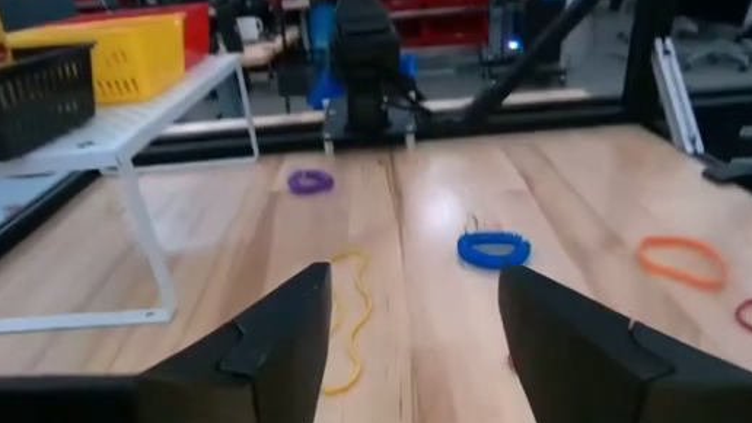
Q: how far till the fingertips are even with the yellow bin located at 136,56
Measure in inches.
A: 11.3 inches ahead.
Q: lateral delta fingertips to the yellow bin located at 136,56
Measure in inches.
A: 7.8 inches left, roughly.
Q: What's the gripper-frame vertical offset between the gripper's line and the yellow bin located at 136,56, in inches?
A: The yellow bin located at 136,56 is 1.6 inches up.
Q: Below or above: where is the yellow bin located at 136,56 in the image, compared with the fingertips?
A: In the image, the yellow bin located at 136,56 is above the fingertips.
